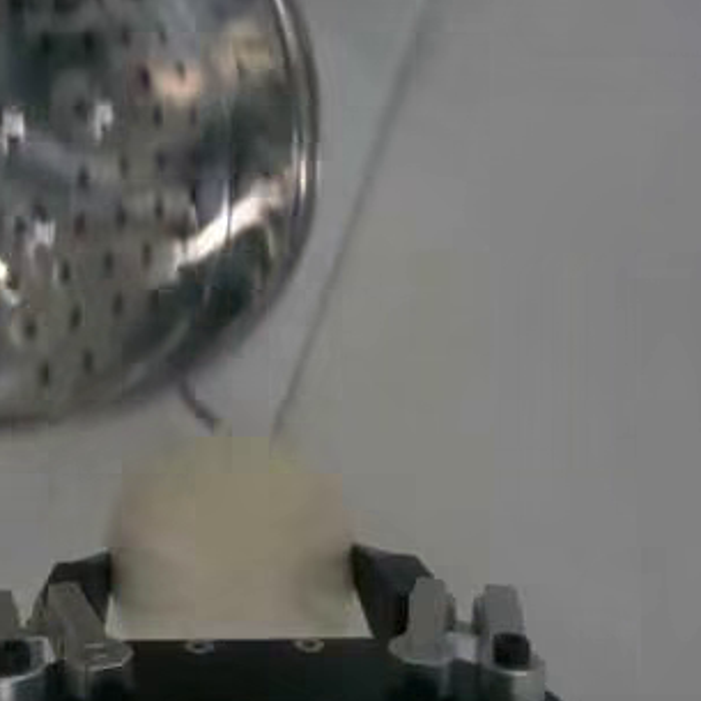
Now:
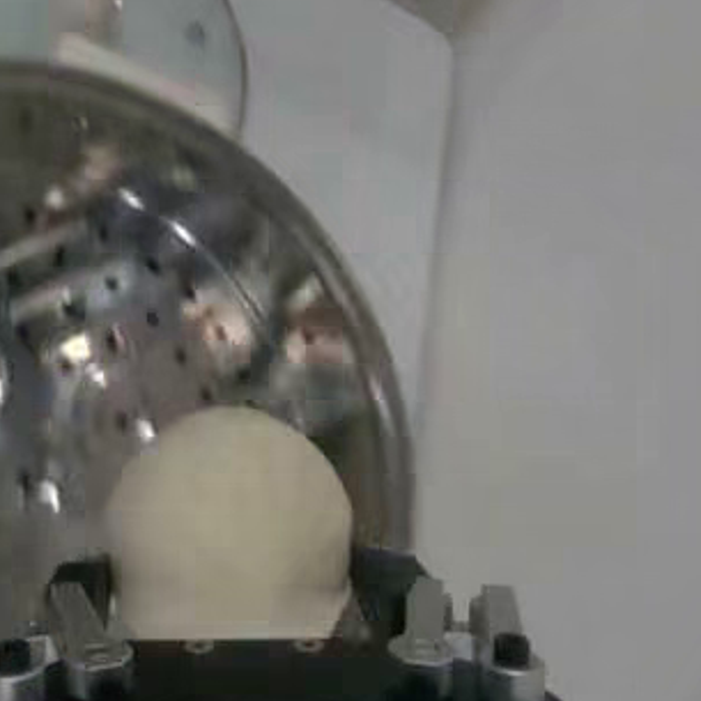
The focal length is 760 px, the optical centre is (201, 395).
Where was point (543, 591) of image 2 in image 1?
[402, 383]
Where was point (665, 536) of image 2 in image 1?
[509, 327]
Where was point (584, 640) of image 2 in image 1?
[428, 415]
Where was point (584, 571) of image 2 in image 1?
[439, 363]
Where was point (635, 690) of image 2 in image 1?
[460, 446]
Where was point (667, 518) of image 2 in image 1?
[514, 313]
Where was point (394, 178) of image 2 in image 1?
[345, 45]
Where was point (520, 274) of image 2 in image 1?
[437, 136]
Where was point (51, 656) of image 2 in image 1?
on the gripper
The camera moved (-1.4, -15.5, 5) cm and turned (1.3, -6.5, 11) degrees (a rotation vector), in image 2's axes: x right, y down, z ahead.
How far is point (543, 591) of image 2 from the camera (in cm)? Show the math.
Match in image 1: (402, 383)
Lens distortion: small
Corrected for the turn = (402, 383) rotated by (-1.3, 6.5, -11) degrees = (492, 352)
Disparity in y = 352 - 591 = -239 px
Pixels from centre = 352 - 395 = -43 px
Depth = (focal length * move down - pixels from centre * move ahead) / disparity = (760 * (-15.5) - (-43) * 5) / (-239) = (-11780 - (-215)) / (-239) = -11565 / (-239) = 48.4 cm
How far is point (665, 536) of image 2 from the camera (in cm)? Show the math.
Match in image 1: (509, 327)
Lens distortion: small
Corrected for the turn = (509, 327) rotated by (-1.3, 6.5, -11) degrees = (595, 272)
Disparity in y = 272 - 536 = -264 px
Pixels from centre = 272 - 395 = -123 px
Depth = (focal length * move down - pixels from centre * move ahead) / disparity = (760 * (-15.5) - (-123) * 5) / (-264) = (-11780 - (-615)) / (-264) = -11165 / (-264) = 42.3 cm
